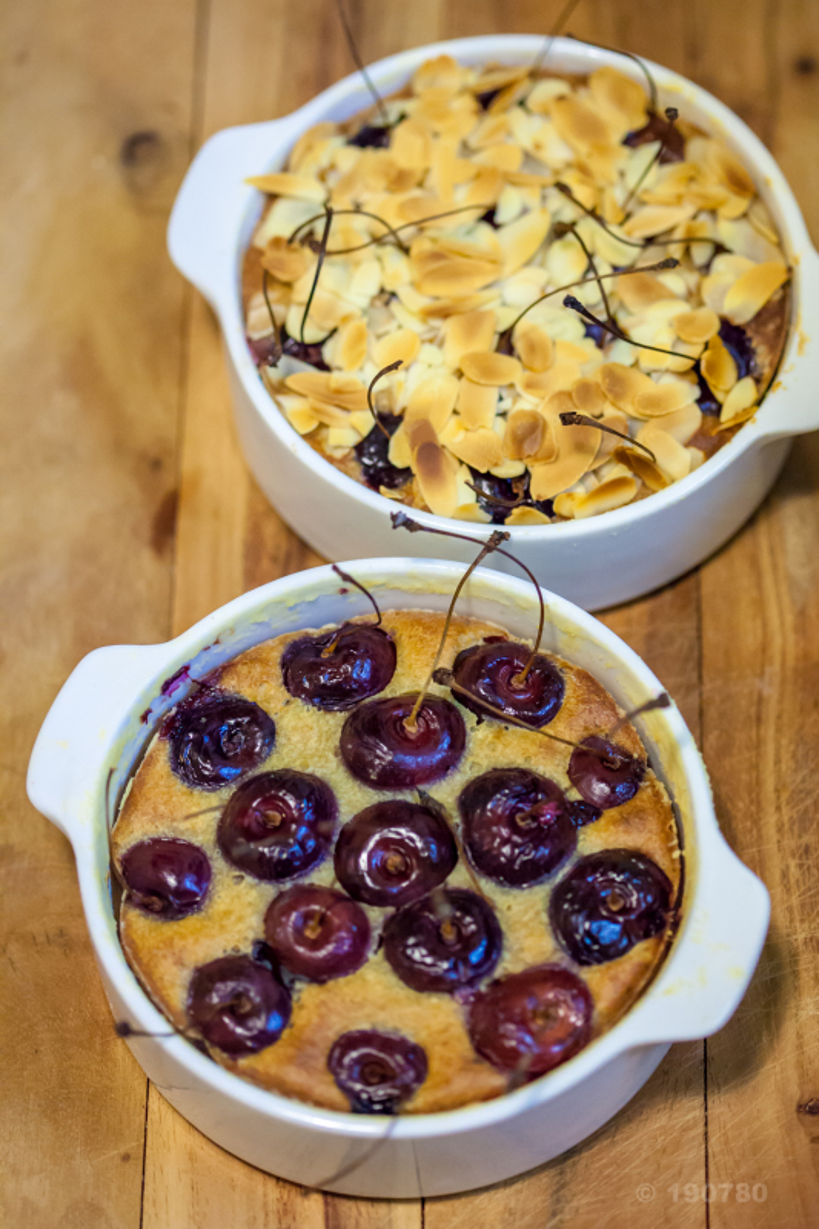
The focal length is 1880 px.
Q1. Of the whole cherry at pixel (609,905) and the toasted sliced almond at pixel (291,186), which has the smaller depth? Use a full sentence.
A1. From the camera's viewpoint, the closer of the whole cherry at pixel (609,905) and the toasted sliced almond at pixel (291,186) is the whole cherry.

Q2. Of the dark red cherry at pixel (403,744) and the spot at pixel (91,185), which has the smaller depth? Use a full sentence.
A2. From the camera's viewpoint, the closer of the dark red cherry at pixel (403,744) and the spot at pixel (91,185) is the dark red cherry at pixel (403,744).

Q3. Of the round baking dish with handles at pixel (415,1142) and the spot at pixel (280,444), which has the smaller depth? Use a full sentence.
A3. From the camera's viewpoint, the closer of the round baking dish with handles at pixel (415,1142) and the spot at pixel (280,444) is the round baking dish with handles at pixel (415,1142).

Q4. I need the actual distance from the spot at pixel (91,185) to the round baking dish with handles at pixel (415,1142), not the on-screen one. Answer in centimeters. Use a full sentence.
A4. The Euclidean distance from the spot at pixel (91,185) to the round baking dish with handles at pixel (415,1142) measures 27 centimeters.

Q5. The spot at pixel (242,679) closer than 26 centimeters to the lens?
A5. no

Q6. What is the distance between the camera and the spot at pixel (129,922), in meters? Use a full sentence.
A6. The distance between the lens and the spot at pixel (129,922) is 0.36 meters.

